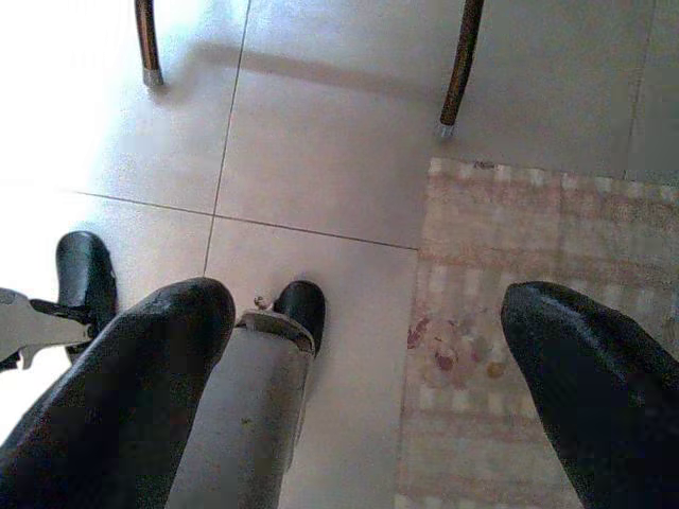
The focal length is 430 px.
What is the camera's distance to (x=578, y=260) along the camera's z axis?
62.9 cm

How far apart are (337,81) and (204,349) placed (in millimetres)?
580

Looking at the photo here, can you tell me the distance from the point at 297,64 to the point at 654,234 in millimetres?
576

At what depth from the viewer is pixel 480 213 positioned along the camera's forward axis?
2.041 feet

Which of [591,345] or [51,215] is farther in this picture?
[51,215]

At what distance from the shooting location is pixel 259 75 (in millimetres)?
602

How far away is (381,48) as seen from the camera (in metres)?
0.604

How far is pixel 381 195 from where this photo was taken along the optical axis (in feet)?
2.012

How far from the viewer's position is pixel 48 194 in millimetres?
594

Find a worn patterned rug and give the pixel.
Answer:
(530, 276)

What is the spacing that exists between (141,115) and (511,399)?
66.9 cm

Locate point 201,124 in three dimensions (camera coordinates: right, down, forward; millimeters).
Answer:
(-195, -176, 601)

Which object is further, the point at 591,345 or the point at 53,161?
the point at 53,161

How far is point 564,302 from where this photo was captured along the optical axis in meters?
0.082

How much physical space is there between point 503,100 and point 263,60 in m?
0.347

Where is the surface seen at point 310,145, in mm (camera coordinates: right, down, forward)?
(-42, -147, 606)

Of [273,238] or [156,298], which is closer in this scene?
[156,298]

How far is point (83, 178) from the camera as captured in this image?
1.957 feet
